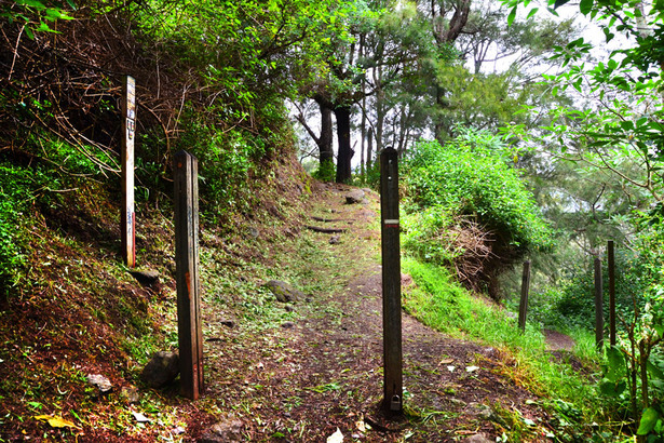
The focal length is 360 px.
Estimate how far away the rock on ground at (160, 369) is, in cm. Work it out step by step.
Endpoints: (142, 371), (179, 371)
Actual size ≈ 28.4 cm
Size in the image = 179 − 142 = 37 px
Distance from the camera = focal length × actual size / size in the image = 360 × 28.4 / 37 = 276.3 cm
